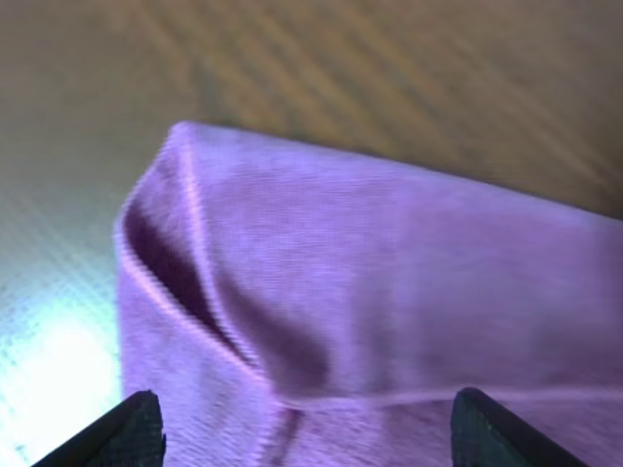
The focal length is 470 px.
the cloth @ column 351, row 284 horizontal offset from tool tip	right by 2 cm
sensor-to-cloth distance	18 cm
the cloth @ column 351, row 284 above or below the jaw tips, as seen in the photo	above
